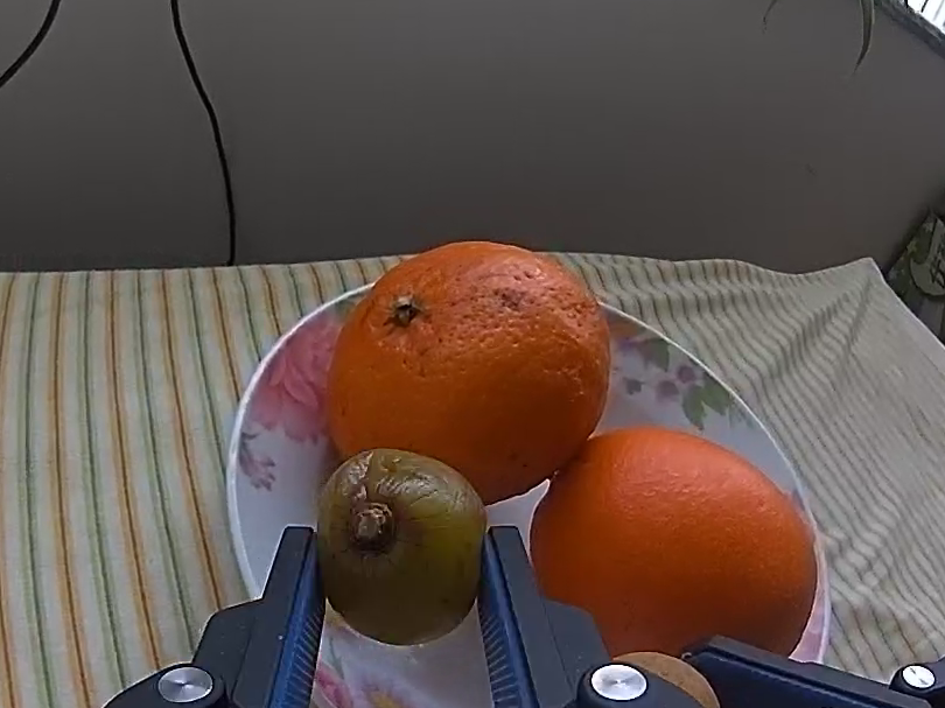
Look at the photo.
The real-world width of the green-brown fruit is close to 2.6cm.
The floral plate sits 18.0cm from the camera.
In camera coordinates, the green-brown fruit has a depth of 10.5cm.
